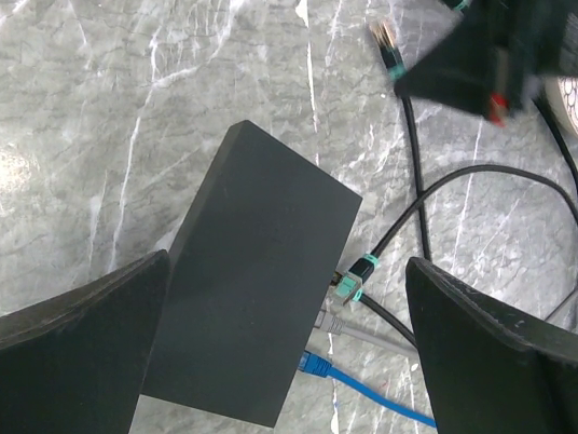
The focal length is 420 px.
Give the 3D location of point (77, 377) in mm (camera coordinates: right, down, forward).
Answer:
(-46, 35, 92)

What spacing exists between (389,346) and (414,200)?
0.121 m

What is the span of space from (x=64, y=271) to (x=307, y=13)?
0.229m

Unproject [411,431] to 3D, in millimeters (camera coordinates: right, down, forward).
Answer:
(104, 181, 353)

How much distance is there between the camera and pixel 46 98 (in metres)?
0.217

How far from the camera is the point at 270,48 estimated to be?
0.926ft

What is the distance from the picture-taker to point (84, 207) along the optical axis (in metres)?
0.226

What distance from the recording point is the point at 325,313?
28.6 cm

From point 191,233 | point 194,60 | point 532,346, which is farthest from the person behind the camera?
point 194,60

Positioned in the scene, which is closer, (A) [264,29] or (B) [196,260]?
(B) [196,260]

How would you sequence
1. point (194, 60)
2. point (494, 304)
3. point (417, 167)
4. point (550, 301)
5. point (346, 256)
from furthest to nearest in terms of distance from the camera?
point (550, 301), point (417, 167), point (346, 256), point (194, 60), point (494, 304)

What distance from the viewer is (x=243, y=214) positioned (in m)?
0.244

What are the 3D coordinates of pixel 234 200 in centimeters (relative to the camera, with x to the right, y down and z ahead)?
(-3.1, -0.9, 24.2)

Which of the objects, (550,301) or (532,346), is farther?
(550,301)

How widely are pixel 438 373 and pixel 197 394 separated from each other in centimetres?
16.0

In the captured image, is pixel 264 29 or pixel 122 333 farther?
pixel 264 29

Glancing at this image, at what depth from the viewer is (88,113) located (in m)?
0.227

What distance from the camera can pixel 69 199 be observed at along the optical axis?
0.222 m

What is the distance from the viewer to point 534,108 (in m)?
0.449

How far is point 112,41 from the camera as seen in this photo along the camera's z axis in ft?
0.762

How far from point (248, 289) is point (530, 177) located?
1.163 feet

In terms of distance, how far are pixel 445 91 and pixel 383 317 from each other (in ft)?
0.571

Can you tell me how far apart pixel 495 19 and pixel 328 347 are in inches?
9.38
